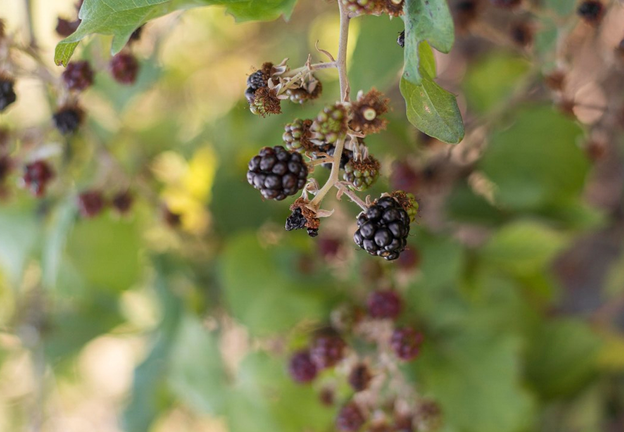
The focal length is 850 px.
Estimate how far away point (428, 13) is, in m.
0.22
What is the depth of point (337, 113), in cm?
22.8
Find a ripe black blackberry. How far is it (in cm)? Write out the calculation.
Location: (383, 228)
Edge pixels: (378, 255), (390, 197)
Size in the image = √((390 − 378)² + (255 − 197)²) = 59 px
Actual size ≈ 1.6 cm
Distance = focal length × actual size ÷ size in the image = 850 × 1.6 ÷ 59 = 23.1 cm
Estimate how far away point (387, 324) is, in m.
0.34
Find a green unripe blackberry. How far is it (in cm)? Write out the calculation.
Location: (330, 123)
Edge pixels: (318, 139), (343, 105)
Size in the image = √((343 − 318)² + (139 − 105)²) = 42 px
Actual size ≈ 1.1 cm
Distance = focal length × actual size ÷ size in the image = 850 × 1.1 ÷ 42 = 22.3 cm
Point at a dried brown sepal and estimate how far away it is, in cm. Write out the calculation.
Location: (369, 112)
Edge pixels: (361, 132), (378, 91)
Size in the image = √((378 − 361)² + (132 − 91)²) = 44 px
Actual size ≈ 1.2 cm
Distance = focal length × actual size ÷ size in the image = 850 × 1.2 ÷ 44 = 23.2 cm
